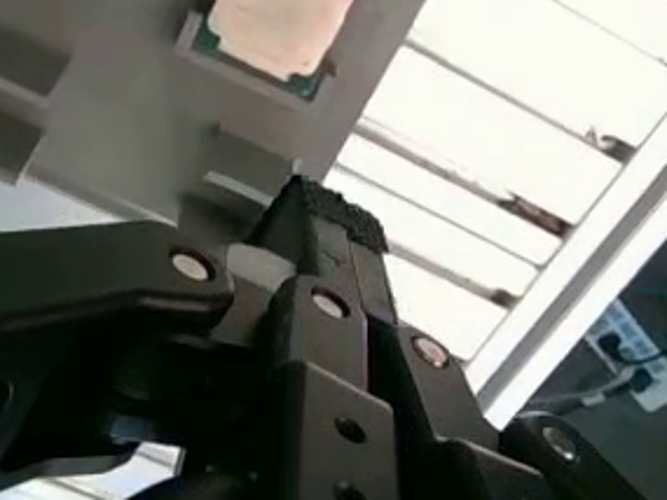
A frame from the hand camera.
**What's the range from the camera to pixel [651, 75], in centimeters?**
About 35.9 cm

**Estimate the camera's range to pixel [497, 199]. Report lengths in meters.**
About 0.386 m

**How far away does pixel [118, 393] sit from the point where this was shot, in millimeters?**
About 109 mm

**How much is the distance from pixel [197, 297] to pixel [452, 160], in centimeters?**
About 27.4 cm

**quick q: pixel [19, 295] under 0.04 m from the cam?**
No

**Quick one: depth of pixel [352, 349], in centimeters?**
About 11.7 cm

